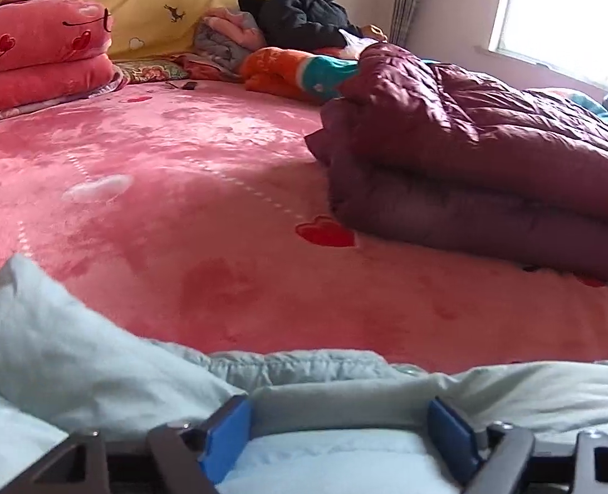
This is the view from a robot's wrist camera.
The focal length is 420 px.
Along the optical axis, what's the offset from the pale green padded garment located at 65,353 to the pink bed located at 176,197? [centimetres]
Roughly 26.5 cm

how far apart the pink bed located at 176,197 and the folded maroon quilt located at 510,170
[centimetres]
Roughly 30.2 cm

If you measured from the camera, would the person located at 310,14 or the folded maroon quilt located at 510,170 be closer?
The folded maroon quilt

